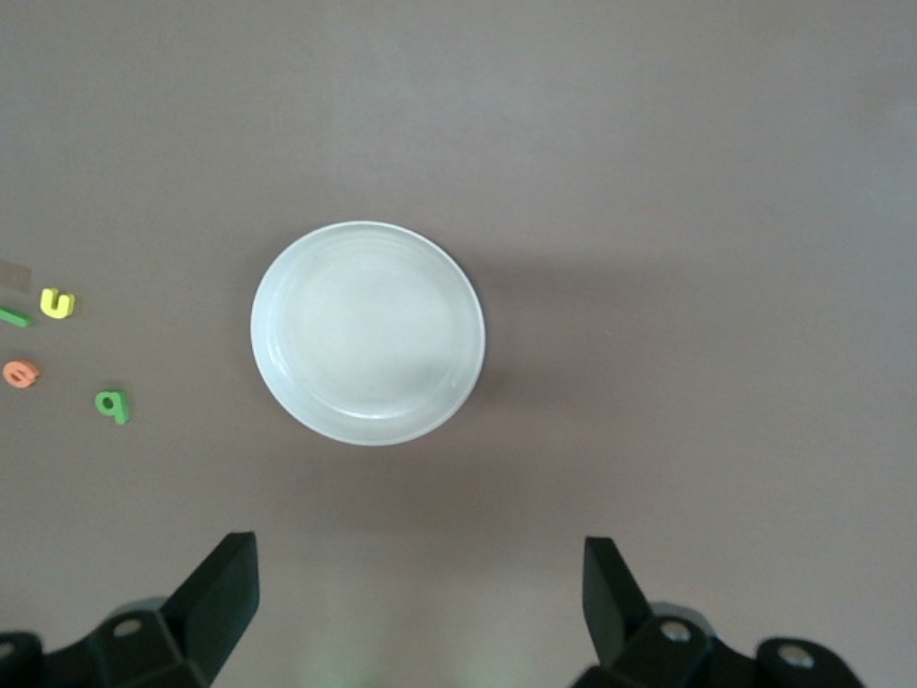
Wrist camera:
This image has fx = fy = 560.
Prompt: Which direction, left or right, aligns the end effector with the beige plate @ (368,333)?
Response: left

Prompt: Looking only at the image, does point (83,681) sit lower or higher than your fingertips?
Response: lower

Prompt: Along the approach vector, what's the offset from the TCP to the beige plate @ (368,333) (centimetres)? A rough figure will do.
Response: 34

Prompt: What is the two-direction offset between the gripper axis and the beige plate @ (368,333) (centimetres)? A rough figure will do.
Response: left by 7 and up by 3

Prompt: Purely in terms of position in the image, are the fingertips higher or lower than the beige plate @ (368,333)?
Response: lower

